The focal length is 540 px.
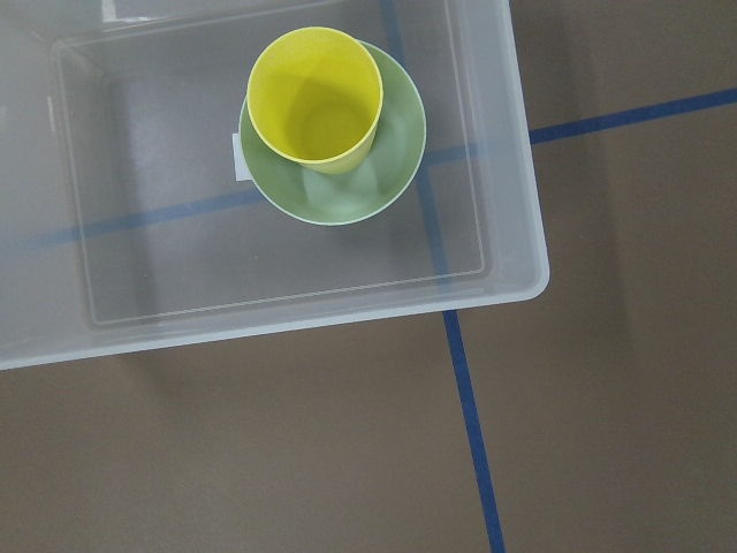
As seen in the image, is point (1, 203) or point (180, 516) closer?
point (1, 203)

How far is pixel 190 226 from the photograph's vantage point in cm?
39.2

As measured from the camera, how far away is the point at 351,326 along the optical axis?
388mm

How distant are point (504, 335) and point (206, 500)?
0.248m

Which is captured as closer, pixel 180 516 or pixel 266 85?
pixel 266 85

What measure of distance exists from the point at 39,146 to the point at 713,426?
51.2cm

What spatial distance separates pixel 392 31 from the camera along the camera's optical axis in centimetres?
38.6

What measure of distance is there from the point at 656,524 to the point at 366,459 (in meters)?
0.211

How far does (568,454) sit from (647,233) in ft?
0.546

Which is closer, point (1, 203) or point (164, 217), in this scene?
point (1, 203)

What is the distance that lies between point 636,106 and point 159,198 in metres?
0.348

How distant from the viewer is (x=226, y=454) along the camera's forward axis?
15.41 inches

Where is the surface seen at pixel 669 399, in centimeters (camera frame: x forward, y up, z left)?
(37.7, -8.4, -21.2)

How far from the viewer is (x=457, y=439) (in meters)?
0.384

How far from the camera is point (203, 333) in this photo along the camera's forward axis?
30.0cm

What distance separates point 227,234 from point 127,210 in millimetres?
77

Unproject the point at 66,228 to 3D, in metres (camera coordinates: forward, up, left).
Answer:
(0.386, 0.037, 0.219)

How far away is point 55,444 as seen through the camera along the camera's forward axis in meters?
0.397

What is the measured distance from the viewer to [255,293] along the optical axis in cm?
39.0

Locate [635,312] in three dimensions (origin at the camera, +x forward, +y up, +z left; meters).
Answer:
(0.378, -0.023, -0.188)

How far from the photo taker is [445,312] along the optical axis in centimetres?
38.5
